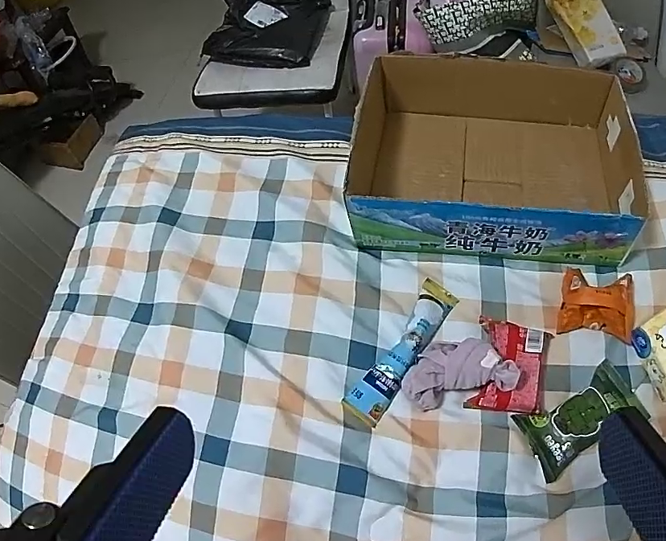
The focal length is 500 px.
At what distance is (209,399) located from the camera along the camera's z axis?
1.751 ft

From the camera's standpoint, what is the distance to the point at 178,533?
0.462 meters

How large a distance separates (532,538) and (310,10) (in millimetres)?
1444

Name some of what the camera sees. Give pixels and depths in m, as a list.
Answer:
- red packet (530,362): 0.486 m
- pink suitcase (383,20): 1.258 m
- orange packet (594,301): 0.492 m
- green packet (576,422): 0.441 m
- crumpled lilac sock (455,371): 0.473 m
- blue tube packet (403,354): 0.528 m

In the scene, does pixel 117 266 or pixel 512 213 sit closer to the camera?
pixel 512 213

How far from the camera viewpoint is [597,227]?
0.479 m

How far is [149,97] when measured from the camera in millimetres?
2216

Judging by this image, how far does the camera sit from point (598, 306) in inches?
19.55

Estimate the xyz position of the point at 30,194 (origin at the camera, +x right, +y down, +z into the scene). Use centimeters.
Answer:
(-68.2, -16.3, 95.0)

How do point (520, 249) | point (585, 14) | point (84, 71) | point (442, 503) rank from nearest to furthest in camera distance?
1. point (442, 503)
2. point (520, 249)
3. point (585, 14)
4. point (84, 71)

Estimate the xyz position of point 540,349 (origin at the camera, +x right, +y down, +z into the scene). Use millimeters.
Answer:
(220, 86, 491)

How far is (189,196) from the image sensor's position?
2.293 ft

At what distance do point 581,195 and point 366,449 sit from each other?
0.432 m

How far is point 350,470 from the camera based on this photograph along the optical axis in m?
0.481

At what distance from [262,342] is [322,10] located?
1.203 metres

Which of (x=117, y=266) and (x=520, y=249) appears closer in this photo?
(x=520, y=249)

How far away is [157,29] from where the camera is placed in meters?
2.576

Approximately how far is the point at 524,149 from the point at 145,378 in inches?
23.25
